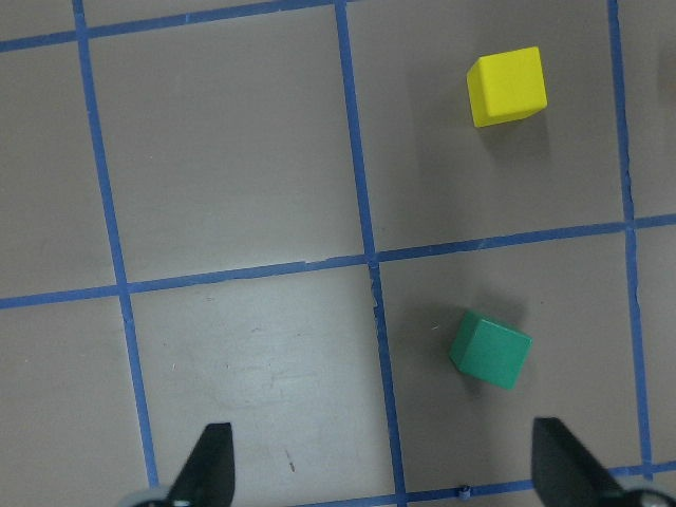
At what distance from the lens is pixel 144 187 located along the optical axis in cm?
45.9

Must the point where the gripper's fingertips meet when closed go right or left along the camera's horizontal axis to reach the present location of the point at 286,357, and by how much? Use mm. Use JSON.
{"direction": "left", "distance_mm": 64}

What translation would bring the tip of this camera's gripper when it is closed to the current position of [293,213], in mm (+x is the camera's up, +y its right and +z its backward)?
(96, -57, -299)

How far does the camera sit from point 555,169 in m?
0.45

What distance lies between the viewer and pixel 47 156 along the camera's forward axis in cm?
45.7

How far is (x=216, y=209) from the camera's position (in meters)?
0.46

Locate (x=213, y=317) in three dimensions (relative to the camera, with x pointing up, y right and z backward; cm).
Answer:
(-5.9, -12.1, -46.8)

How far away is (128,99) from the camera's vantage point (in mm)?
452

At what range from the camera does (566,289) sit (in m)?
0.46

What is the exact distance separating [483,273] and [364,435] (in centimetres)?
19.4

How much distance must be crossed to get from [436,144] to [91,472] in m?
0.46

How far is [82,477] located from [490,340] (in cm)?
41.6

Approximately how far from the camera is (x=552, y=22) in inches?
17.39

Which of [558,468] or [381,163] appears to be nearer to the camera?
[558,468]

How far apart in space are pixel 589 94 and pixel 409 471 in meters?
0.39

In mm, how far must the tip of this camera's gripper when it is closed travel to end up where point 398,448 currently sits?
345

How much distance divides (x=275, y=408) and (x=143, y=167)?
0.855 ft

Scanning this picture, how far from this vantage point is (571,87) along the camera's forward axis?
0.45 metres

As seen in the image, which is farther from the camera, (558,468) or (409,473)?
(409,473)

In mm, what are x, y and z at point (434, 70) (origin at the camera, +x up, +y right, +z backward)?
(169, 85, -447)

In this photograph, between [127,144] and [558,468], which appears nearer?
[558,468]

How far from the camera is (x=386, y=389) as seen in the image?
0.47 m

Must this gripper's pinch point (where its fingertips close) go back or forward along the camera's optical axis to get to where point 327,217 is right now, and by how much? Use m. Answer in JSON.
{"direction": "forward", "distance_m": 0.299}

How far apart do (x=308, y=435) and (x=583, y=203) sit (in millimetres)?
341

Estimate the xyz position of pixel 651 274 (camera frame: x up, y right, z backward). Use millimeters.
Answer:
(-17, 291, -459)
